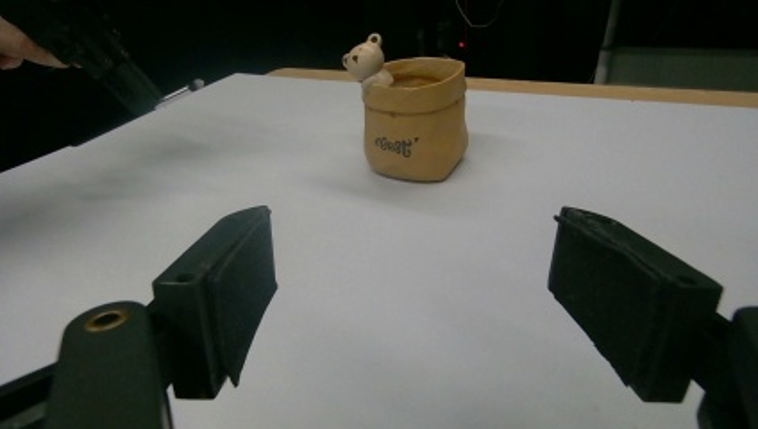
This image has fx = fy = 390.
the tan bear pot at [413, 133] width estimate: 7 centimetres
